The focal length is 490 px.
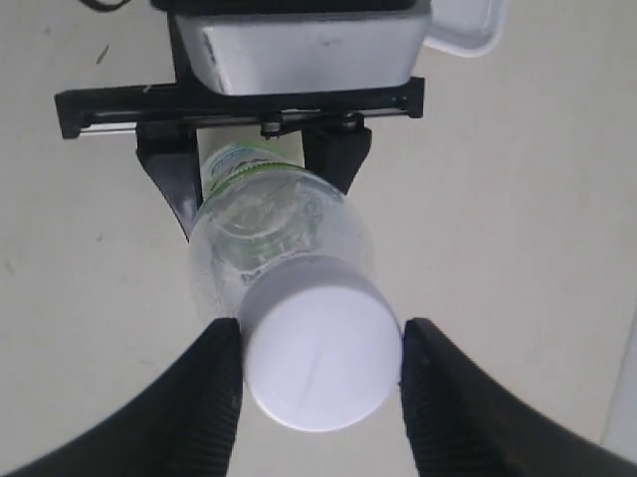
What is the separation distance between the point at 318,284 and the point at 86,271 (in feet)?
0.80

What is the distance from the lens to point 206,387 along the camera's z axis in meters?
0.09

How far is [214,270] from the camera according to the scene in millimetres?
158

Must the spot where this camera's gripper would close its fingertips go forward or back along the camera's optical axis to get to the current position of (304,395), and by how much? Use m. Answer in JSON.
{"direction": "back", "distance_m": 0.038}

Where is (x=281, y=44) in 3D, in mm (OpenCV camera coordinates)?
(-10, -50, 140)

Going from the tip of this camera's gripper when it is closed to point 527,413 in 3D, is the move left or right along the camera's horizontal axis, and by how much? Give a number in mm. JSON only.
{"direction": "right", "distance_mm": 31}

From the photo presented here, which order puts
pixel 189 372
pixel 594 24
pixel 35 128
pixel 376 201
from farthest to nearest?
pixel 594 24 > pixel 376 201 > pixel 35 128 > pixel 189 372

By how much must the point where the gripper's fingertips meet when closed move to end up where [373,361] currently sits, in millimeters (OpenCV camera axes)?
(12, 0, -3)

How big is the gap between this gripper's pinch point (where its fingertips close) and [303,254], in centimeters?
2.8

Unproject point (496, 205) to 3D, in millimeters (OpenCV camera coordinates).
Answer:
(145, -12, 399)

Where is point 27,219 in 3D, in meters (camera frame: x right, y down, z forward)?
(-0.174, 0.000, 0.297)

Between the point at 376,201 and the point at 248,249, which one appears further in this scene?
the point at 376,201

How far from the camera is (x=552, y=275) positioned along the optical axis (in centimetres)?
42.4

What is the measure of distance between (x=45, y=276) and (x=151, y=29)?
0.17 metres

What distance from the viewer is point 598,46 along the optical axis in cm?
42.0

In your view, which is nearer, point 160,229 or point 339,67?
point 339,67

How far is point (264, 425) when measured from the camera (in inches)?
2.89

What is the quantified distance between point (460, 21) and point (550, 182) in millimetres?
154

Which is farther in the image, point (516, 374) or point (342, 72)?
point (516, 374)

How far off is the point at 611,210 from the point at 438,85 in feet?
0.67

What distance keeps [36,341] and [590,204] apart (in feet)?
1.44

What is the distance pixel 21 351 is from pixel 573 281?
0.42m

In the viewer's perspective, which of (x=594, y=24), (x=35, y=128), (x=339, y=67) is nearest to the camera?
(x=339, y=67)

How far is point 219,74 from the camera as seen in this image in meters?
0.14

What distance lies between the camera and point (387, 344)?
0.388 ft

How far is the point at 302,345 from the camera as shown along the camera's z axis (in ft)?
0.33

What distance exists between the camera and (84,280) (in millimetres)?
308
